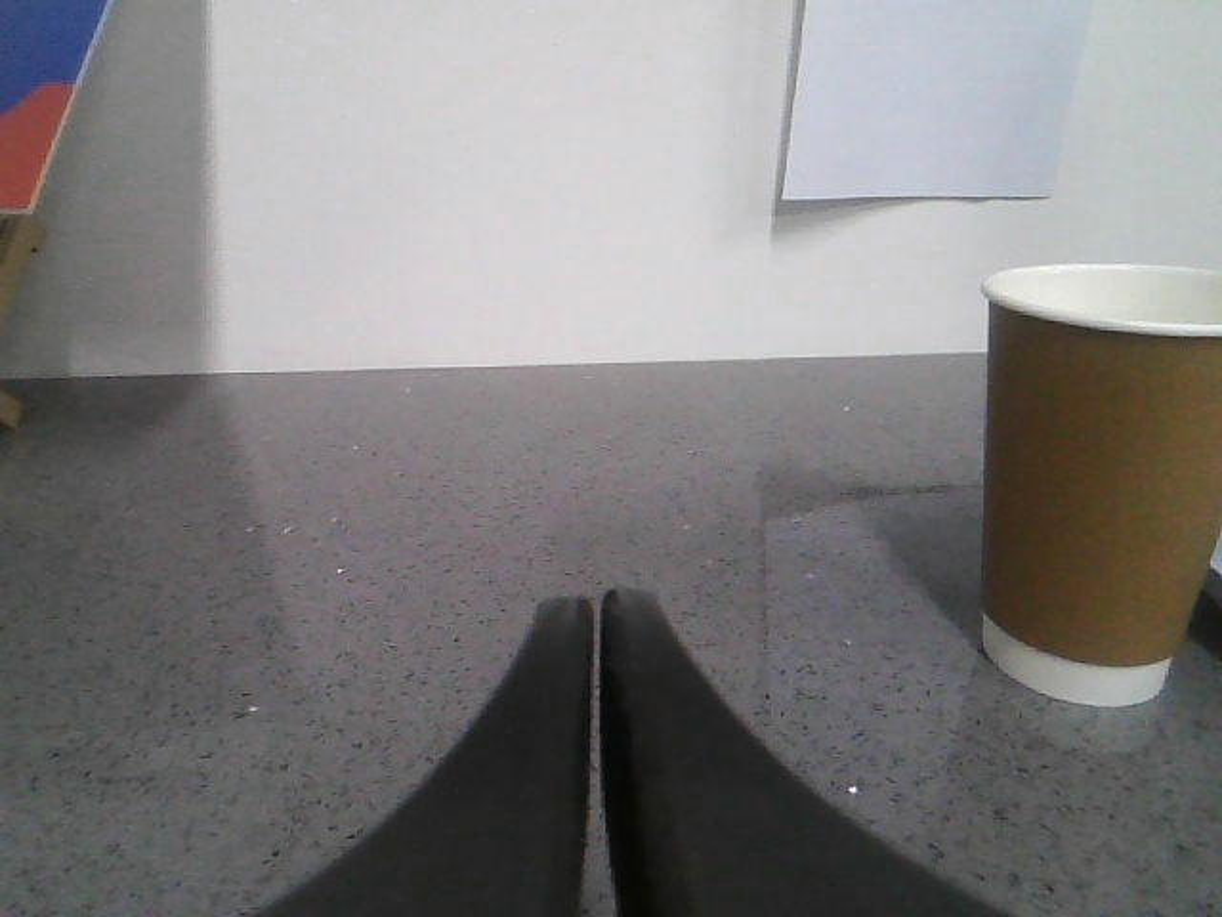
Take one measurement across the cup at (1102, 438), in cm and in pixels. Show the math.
Actual size ≈ 15.0 cm
Endpoints: (1102, 264), (1102, 705)
Size in pixels = 705 - 264 = 441 px
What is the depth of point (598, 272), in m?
0.672
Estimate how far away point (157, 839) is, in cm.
25.9
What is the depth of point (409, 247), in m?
0.657
